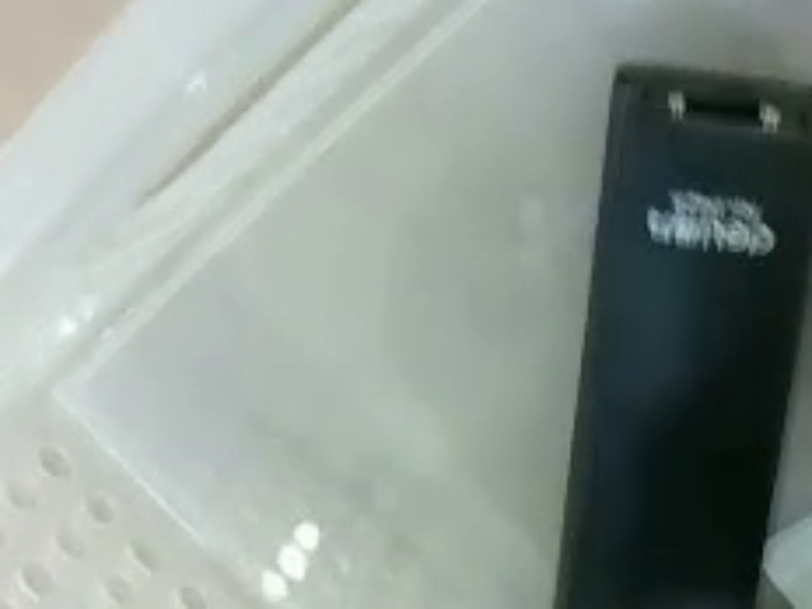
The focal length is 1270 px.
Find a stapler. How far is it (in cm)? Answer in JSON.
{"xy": [677, 449], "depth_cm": 18.0}
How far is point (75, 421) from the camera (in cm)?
22.8
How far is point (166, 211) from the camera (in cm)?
19.1
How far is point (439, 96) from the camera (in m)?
0.204
